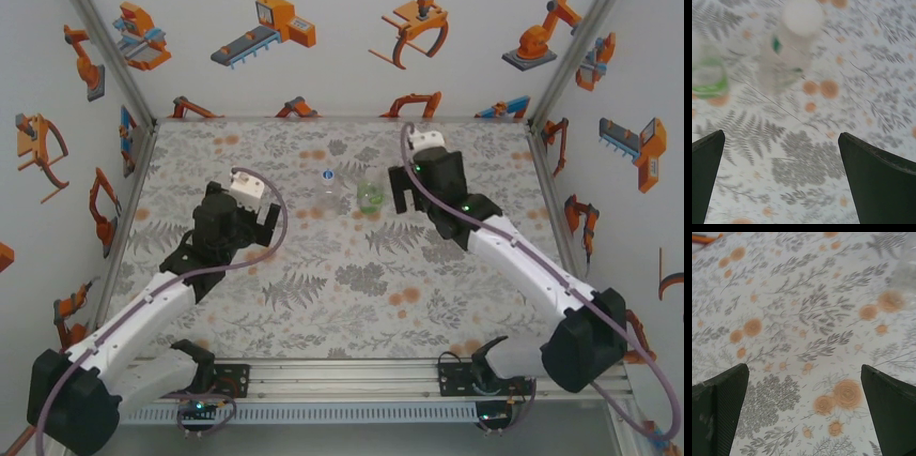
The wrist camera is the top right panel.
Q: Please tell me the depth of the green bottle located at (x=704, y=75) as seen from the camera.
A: 0.231 m
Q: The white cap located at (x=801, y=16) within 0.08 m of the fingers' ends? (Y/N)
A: N
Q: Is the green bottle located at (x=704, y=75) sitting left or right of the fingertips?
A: Left
